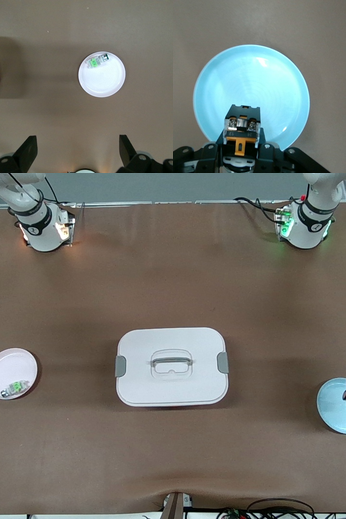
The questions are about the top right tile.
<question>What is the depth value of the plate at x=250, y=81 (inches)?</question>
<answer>9.2 inches</answer>
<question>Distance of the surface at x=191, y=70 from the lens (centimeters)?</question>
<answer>23.8 centimeters</answer>
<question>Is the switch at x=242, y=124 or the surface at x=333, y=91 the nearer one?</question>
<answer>the switch at x=242, y=124</answer>
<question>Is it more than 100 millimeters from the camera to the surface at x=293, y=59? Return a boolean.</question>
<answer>true</answer>
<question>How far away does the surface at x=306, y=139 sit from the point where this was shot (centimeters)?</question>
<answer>24.4 centimeters</answer>
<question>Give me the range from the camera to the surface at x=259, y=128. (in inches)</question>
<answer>4.6 inches</answer>
